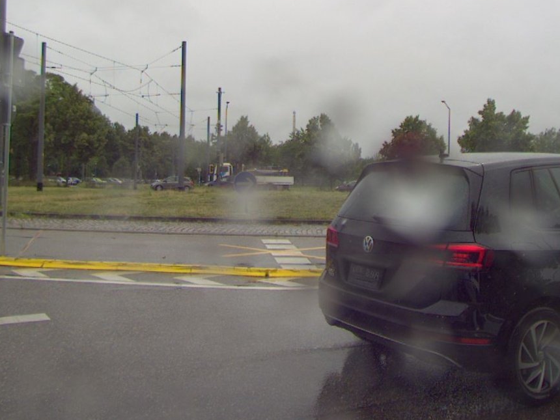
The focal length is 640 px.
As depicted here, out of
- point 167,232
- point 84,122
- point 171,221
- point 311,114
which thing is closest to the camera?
point 167,232

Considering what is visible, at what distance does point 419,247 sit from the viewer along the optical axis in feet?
12.4

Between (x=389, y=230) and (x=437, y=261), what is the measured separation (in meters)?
0.32

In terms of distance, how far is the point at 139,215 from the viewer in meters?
14.6

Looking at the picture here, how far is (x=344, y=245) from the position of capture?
4.01 metres

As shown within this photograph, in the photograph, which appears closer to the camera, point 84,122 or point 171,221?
point 171,221

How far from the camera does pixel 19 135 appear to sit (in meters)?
71.9

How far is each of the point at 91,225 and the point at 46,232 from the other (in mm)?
1133

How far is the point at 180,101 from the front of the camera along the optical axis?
36.9 m

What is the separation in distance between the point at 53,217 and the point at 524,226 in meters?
11.4

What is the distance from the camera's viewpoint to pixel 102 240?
35.4 ft

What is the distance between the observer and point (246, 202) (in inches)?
719

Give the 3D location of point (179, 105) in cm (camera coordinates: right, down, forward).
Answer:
(-589, -588, 3695)

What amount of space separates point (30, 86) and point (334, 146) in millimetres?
36036

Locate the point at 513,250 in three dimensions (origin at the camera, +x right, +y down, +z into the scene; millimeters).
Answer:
(1470, 239, 4133)

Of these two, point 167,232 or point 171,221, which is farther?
point 171,221

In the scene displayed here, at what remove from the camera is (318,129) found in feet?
249

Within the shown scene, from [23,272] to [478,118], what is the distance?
6607 cm

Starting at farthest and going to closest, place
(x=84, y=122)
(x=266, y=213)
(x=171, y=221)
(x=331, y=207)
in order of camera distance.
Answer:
1. (x=84, y=122)
2. (x=266, y=213)
3. (x=171, y=221)
4. (x=331, y=207)

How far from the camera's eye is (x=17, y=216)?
42.6 ft

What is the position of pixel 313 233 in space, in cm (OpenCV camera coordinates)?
(22, 15, 431)

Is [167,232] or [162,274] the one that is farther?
[167,232]

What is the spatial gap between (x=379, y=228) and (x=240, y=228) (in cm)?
897
